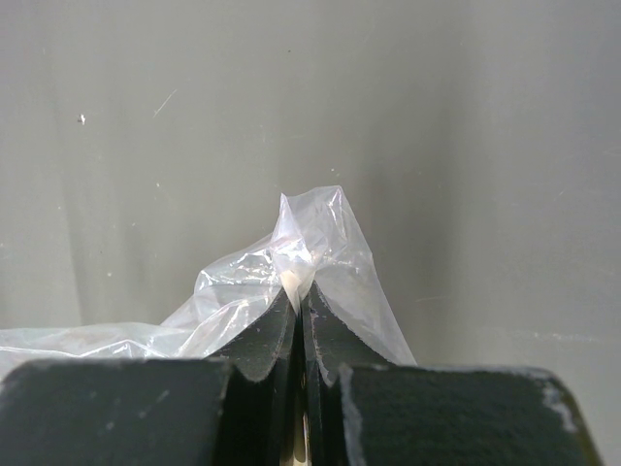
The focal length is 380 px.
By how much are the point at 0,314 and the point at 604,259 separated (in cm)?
43.3

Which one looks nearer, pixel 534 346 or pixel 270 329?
pixel 270 329

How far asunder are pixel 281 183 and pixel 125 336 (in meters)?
0.17

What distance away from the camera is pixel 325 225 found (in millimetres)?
182

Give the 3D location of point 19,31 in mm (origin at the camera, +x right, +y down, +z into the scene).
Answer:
(-206, -145, 267)

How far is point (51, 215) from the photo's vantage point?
28.2cm

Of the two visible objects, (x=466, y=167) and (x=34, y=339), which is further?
(x=34, y=339)

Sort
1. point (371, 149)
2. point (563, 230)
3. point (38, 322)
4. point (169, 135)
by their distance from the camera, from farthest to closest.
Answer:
1. point (38, 322)
2. point (169, 135)
3. point (371, 149)
4. point (563, 230)

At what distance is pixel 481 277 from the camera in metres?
0.16

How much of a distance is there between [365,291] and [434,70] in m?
0.10

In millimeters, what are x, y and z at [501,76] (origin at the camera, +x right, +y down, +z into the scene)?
(76, -64, 149)

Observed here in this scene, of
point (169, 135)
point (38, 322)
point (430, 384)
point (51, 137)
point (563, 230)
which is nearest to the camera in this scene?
point (430, 384)

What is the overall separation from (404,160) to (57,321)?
291 millimetres

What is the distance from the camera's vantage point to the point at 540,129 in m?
0.15

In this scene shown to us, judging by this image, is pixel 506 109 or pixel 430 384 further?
pixel 506 109

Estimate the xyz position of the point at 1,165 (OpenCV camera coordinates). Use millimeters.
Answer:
(-246, -56, 299)

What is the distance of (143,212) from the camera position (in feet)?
0.79

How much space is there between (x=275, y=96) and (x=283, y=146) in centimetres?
2.5

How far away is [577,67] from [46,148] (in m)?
0.32

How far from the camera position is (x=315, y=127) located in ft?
0.61

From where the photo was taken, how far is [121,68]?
23.3 centimetres

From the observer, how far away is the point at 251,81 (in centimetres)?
19.6

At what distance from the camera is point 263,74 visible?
19.3cm
